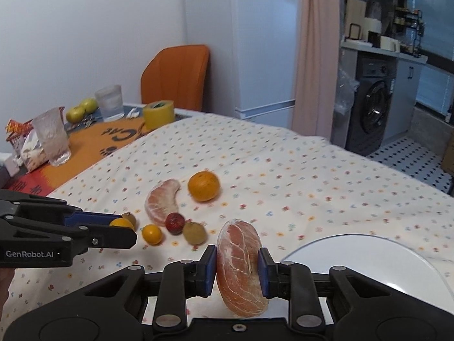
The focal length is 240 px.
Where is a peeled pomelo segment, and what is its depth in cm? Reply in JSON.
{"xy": [240, 267], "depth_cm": 12.6}
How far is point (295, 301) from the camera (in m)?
0.068
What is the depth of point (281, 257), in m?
0.252
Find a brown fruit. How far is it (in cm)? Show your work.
Location: (195, 233)
Endpoints: (189, 222), (200, 244)
Apparent size = √((200 - 189)² + (244 - 222)²) = 25 px
Real size ≈ 2.9 cm
Depth = focal length × real size / apparent size = 240 × 2.9 / 25 = 27.8 cm
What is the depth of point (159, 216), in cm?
29.2
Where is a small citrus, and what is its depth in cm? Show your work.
Location: (152, 233)
Endpoints: (146, 225), (159, 244)
Apparent size = √((159 - 146)² + (244 - 225)²) = 23 px
Real size ≈ 2.7 cm
Depth = focal length × real size / apparent size = 240 × 2.7 / 23 = 28.2 cm
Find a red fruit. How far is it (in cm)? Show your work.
Location: (174, 222)
Endpoints: (170, 232), (179, 213)
Apparent size = √((179 - 170)² + (232 - 213)²) = 21 px
Real size ≈ 2.6 cm
Depth = focal length × real size / apparent size = 240 × 2.6 / 21 = 29.7 cm
